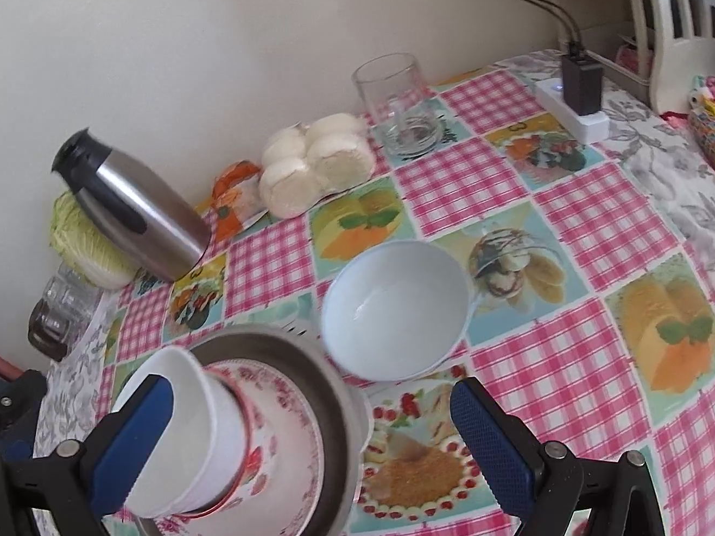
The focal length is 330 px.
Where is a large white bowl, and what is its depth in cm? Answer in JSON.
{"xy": [397, 310], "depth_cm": 26.3}
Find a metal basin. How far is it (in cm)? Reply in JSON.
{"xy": [301, 358], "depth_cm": 25.3}
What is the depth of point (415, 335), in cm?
24.4
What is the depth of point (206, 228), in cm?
52.6
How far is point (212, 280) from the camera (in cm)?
45.7
